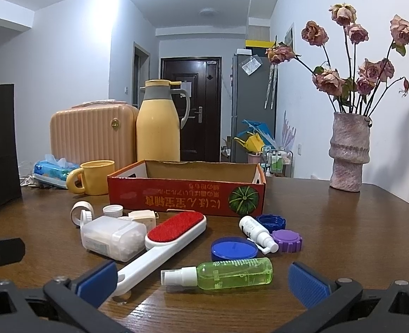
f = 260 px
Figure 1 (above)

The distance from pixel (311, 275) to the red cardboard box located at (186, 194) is 41.3 centimeters.
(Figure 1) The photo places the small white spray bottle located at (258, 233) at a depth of 38.2 centimeters.
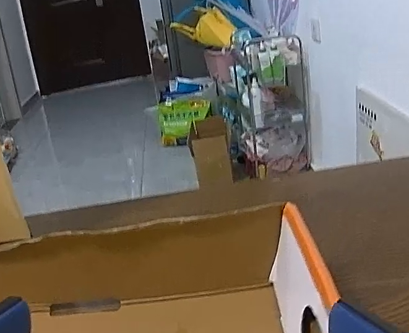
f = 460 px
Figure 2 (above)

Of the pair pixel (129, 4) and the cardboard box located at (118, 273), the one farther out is pixel (129, 4).
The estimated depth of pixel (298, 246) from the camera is 27.4 centimeters.
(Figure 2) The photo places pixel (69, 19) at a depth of 420.4 centimeters.
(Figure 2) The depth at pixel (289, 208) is 30.3 centimeters.
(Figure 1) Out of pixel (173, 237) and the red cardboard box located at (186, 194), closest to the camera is pixel (173, 237).
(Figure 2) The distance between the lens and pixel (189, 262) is 32.7 centimeters.
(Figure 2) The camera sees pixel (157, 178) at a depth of 243.5 centimeters.
